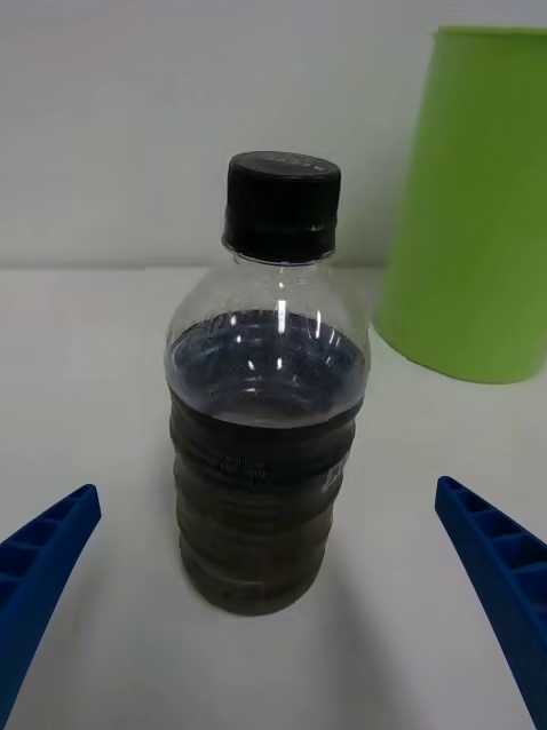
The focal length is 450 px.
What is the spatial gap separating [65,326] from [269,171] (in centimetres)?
32.4

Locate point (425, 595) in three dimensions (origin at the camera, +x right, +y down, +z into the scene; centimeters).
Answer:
(6.9, 10.5, 20.3)

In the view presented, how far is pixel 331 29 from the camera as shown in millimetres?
386

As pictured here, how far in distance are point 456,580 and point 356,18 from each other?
1.427 ft

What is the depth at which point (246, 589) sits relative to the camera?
178mm

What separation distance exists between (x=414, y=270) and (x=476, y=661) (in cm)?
25.1

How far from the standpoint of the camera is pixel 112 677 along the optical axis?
16.8 centimetres

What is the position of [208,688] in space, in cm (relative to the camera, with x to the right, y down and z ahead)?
(-2.4, 12.2, 16.7)

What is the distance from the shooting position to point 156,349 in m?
0.362

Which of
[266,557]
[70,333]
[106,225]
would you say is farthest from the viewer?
[106,225]

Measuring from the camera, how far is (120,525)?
0.224m

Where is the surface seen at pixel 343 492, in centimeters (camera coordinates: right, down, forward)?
(3.9, 7.2, 25.2)

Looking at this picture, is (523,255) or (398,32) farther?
(398,32)

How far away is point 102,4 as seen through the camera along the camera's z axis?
36.4cm

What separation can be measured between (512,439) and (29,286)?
440mm

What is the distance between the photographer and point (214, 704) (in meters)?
0.163

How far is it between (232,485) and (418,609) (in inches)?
4.63

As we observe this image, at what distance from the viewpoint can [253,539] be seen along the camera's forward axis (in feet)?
0.518

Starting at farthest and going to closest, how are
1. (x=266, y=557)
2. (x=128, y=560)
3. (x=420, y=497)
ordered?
(x=420, y=497)
(x=128, y=560)
(x=266, y=557)

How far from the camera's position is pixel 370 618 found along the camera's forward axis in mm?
193

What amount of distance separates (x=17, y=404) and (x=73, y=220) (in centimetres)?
23.9

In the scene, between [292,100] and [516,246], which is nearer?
[516,246]

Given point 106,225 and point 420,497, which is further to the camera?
point 106,225
